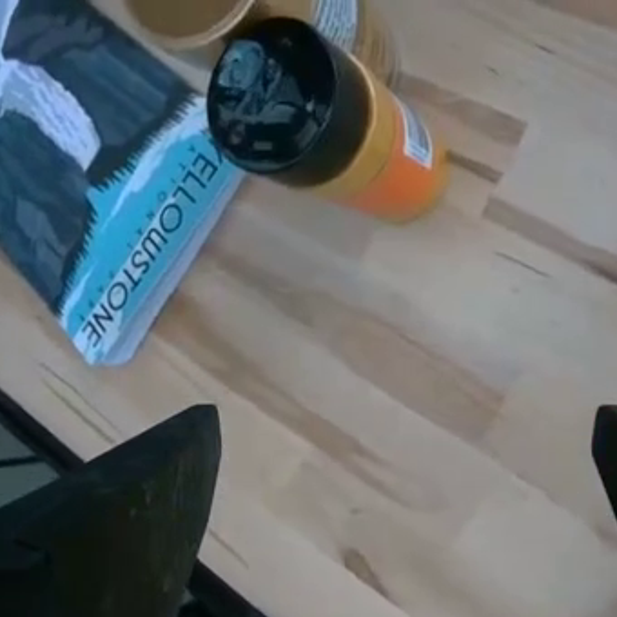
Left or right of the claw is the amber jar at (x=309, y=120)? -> Left, no doubt.
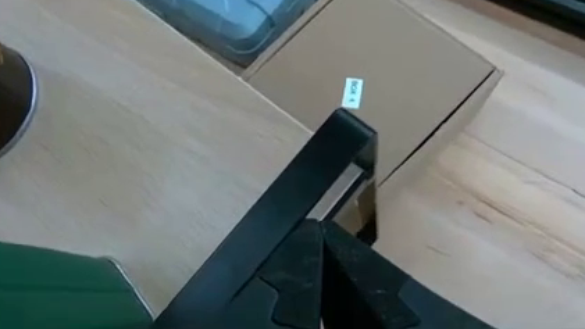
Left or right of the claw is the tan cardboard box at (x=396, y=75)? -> Right, no doubt.
